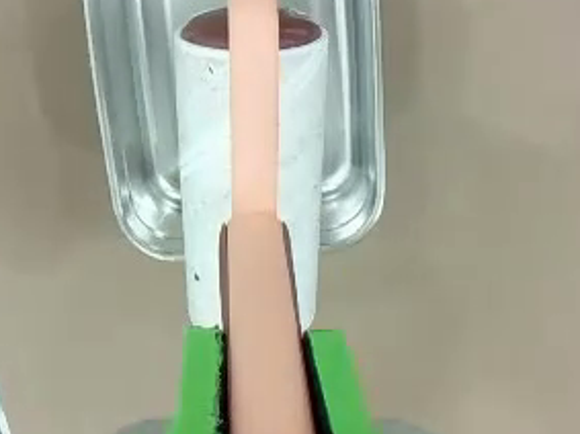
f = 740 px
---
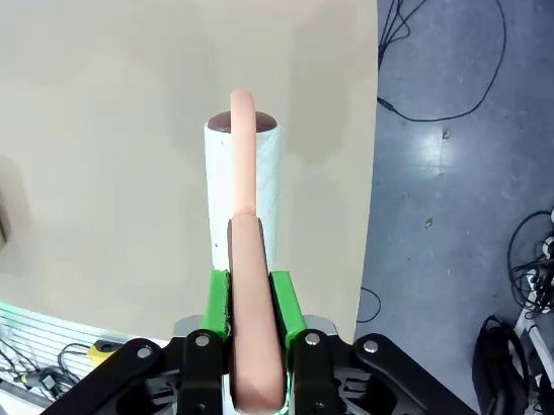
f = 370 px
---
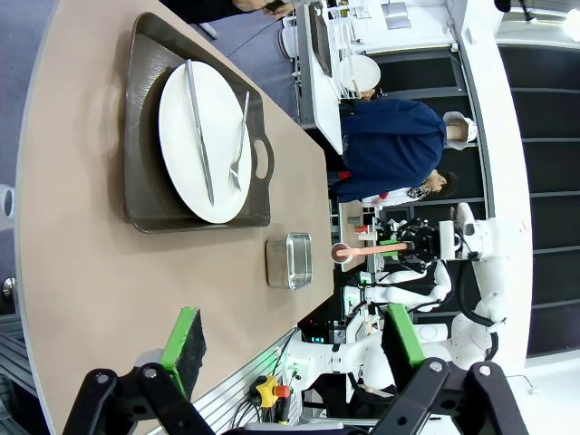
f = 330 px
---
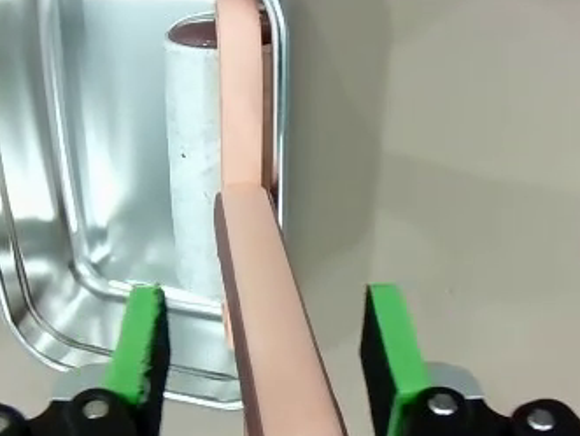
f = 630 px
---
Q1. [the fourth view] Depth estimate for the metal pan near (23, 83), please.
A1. 24.9 cm

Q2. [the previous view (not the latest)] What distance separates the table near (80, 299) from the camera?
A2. 27.7 cm

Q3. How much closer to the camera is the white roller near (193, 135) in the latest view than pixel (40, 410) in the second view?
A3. 70.5 cm

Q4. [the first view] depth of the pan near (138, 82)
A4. 37.0 cm

